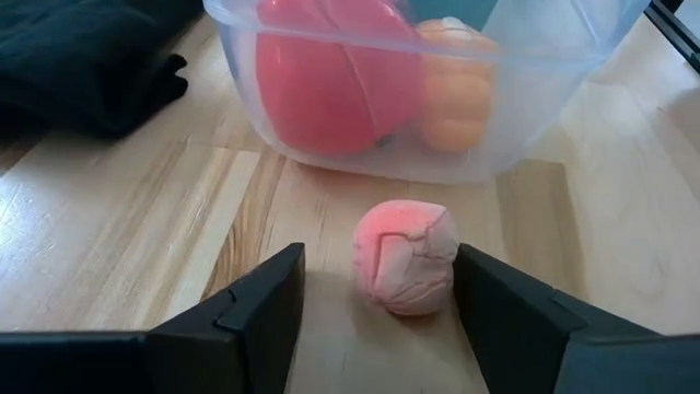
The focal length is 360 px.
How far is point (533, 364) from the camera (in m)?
0.067
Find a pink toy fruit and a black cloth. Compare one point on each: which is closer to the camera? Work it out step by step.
Pink toy fruit: pixel (407, 244), depth ≈ 8.8 cm
Black cloth: pixel (89, 80), depth ≈ 12.7 cm
Compare the depths: 8.8 < 12.7
Closer to the camera: pink toy fruit
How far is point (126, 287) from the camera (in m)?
0.103
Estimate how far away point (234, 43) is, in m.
0.098
